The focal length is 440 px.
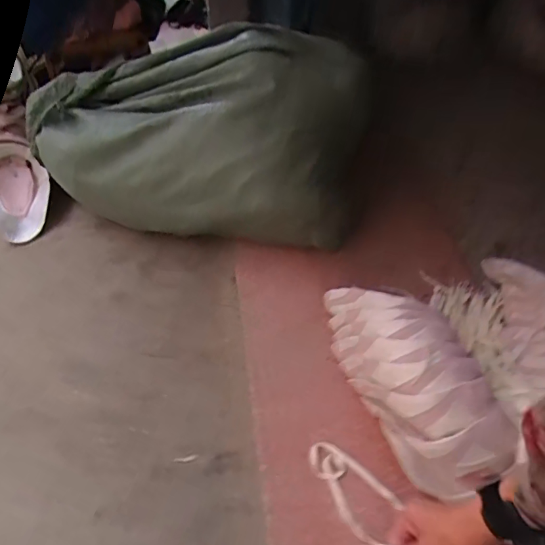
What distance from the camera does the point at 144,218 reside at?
0.971 metres

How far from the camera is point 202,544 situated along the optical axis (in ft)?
2.034

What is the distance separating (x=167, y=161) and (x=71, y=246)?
1.179 feet

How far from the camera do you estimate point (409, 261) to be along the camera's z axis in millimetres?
1159

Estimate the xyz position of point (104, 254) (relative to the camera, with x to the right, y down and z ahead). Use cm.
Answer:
(-38.5, -4.1, 100.3)

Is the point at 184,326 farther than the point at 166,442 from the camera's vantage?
Yes

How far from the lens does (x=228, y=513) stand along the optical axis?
0.646m

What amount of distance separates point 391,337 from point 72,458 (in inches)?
21.20

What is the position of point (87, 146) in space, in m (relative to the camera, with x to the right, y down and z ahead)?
(-0.370, -0.252, 0.873)

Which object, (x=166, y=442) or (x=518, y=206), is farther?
(x=518, y=206)

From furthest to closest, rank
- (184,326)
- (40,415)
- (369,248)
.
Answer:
(369,248)
(184,326)
(40,415)

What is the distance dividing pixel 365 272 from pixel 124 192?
631 mm

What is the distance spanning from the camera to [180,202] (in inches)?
35.62

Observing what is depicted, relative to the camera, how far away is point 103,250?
39.75 inches

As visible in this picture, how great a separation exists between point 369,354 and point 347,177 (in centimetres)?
41.5

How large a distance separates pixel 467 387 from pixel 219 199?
21.55 inches

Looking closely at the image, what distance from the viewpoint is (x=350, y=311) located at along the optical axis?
0.752 meters

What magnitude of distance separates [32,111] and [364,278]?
2.866 ft

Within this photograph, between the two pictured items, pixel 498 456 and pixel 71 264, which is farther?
pixel 71 264

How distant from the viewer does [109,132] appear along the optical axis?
85.1cm

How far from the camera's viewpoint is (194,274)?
3.179ft

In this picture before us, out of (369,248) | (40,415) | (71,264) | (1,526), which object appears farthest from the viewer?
(369,248)

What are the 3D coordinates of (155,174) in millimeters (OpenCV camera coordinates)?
(-233, -195, 872)
